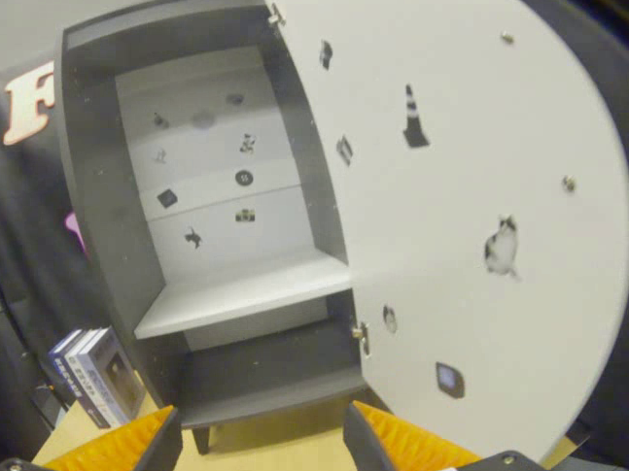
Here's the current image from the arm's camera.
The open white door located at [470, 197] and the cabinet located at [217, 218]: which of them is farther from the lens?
The cabinet
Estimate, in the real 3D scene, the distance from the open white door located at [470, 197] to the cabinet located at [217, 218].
0.562 metres
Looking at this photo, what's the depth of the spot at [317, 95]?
0.409 metres
